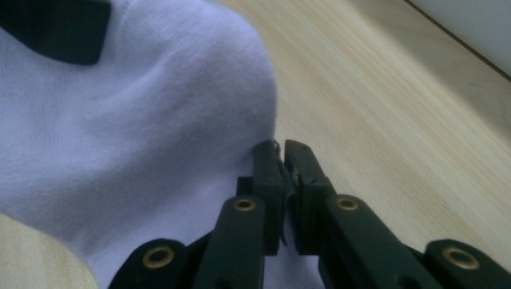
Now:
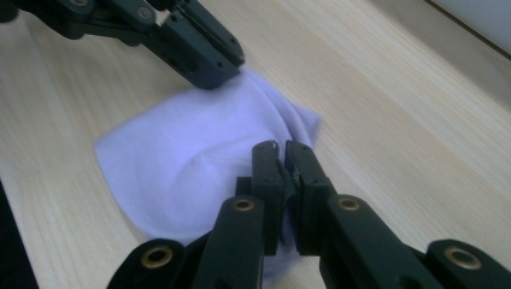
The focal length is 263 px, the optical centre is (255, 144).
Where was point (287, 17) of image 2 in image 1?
[355, 119]
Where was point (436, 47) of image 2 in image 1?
out of view
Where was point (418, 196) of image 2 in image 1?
out of view
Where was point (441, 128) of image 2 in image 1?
out of view
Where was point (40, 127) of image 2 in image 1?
out of view
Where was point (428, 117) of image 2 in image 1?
out of view
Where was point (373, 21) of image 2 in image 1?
[474, 134]
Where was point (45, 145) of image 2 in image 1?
out of view
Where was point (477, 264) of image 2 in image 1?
on the gripper
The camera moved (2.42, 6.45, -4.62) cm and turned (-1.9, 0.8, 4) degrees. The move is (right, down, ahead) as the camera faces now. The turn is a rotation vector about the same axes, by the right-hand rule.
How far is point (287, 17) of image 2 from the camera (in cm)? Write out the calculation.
Match in image 1: (355, 119)
Lens distortion: small
Corrected for the turn = (355, 119) rotated by (1.9, -0.8, -4) degrees = (349, 104)
Shift in y = 104 - 17 = 87 px
Pixels from centre = 104 - 144 = -40 px
Depth = (focal length * move down - pixels from centre * move ahead) / shift = (263 * 6.45 - (-40) * (-4.62)) / 87 = (1696.35 - 184.8) / 87 = 1511.55 / 87 = 17.4 cm
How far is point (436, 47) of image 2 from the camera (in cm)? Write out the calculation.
Match in image 1: out of view, so can't triangulate
Depth: about 15.9 cm
